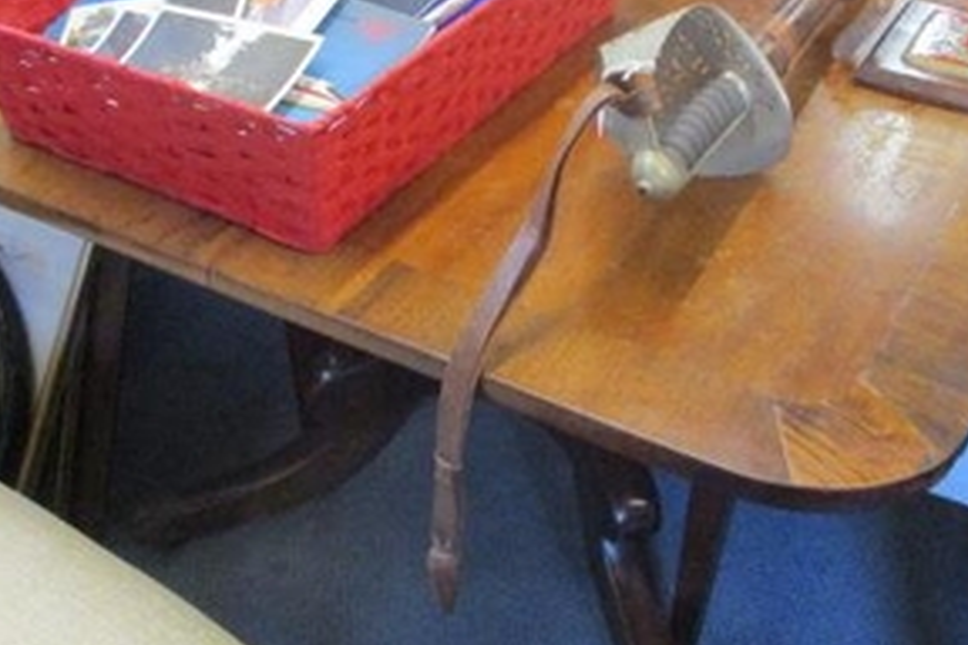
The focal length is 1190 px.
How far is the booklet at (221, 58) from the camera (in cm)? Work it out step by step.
Opposite edges: (139, 39), (301, 76)
Physical span ≈ 10.7 cm
Apparent span = √((301 - 139)² + (76 - 39)²) = 166 px
Depth = focal length × physical span / apparent span = 1190 × 10.7 / 166 = 76.7 cm
